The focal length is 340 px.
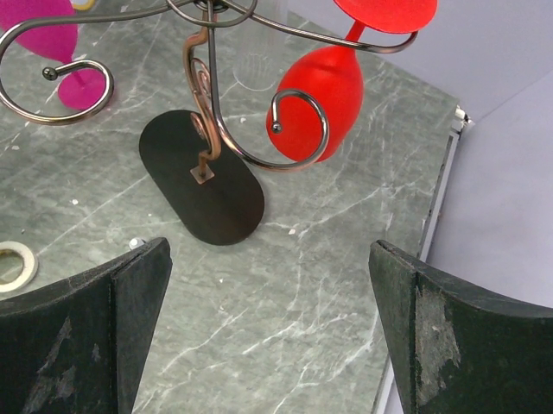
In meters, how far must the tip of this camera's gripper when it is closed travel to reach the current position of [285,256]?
0.345

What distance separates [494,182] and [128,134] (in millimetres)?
552

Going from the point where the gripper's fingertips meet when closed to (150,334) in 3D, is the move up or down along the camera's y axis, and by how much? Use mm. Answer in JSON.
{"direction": "down", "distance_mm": 31}

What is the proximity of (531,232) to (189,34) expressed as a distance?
580mm

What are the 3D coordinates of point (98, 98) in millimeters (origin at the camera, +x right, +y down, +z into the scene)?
(-262, -151, 479)

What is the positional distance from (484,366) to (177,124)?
49.1cm

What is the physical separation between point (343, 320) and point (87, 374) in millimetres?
437

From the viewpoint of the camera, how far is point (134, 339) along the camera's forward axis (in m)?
0.110

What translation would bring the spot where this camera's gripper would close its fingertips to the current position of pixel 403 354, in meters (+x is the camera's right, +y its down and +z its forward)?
(0.042, 0.033, -0.039)

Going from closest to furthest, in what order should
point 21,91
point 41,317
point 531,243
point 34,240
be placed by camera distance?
point 41,317, point 531,243, point 34,240, point 21,91

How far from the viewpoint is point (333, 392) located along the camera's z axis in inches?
17.68

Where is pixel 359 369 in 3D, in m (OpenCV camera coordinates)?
(0.106, 0.228, 0.465)

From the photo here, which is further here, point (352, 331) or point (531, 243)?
point (352, 331)

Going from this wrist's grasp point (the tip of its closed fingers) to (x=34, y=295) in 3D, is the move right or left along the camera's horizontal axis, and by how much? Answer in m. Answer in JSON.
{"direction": "left", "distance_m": 0.058}

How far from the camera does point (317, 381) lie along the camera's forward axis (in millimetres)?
449

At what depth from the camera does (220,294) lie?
0.456 meters

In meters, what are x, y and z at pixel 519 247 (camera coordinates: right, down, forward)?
(0.287, 0.052, 0.408)

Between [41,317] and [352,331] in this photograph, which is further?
[352,331]

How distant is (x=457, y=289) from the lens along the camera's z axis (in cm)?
9.0

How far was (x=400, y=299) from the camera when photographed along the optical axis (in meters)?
0.113

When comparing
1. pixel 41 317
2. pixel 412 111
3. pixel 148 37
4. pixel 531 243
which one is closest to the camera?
pixel 41 317

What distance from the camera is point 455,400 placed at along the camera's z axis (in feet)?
0.267

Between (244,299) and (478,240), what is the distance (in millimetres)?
344

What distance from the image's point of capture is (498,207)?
0.477 metres

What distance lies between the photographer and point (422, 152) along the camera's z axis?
1.950 feet

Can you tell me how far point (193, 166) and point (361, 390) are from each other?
38.6cm

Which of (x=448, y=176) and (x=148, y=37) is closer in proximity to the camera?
(x=148, y=37)
